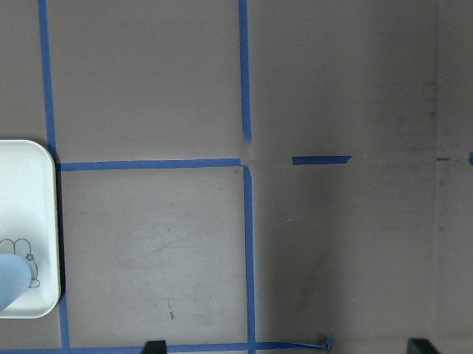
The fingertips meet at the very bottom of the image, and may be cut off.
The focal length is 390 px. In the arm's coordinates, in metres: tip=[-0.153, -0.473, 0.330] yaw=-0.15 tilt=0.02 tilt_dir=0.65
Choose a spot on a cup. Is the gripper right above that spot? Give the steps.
Cup: at (8, 271)
Going straight down, the gripper lands at: (265, 224)
Gap right in the image ≈ -0.295 m
Gap up in the image ≈ -0.043 m
Image right, in the arm's axes = (cos(yaw), sin(yaw)) = (cos(-0.15), sin(-0.15)) = (0.989, -0.149)
Image up, in the arm's axes = (-sin(yaw), cos(yaw)) = (0.149, 0.989)
Move = gap right · image right + gap up · image up = -0.295 · (0.989, -0.149) + (-0.043) · (0.149, 0.989) = (-0.298, 0.001) m
Goal = tip + move = (-0.153, -0.473) + (-0.298, 0.001) = (-0.451, -0.472) m
Distance to move = √((-0.298)² + 0.001²) = 0.298 m
Lined up (within 0.02 m)? 0.298 ≥ 0.02, so no
